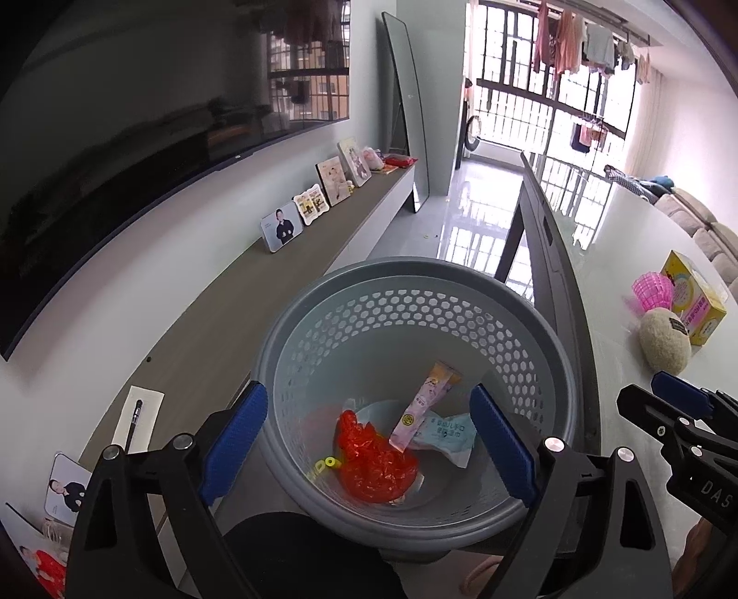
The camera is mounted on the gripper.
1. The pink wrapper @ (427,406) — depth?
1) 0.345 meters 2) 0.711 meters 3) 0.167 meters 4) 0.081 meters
1
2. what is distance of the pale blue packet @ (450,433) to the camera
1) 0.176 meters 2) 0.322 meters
2
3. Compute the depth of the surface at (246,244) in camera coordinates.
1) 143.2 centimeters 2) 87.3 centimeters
2
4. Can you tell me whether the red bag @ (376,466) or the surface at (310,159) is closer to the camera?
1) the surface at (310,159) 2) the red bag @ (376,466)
2
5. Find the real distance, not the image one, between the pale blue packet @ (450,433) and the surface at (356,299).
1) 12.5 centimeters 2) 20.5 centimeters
2
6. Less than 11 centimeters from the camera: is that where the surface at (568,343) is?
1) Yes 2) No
2
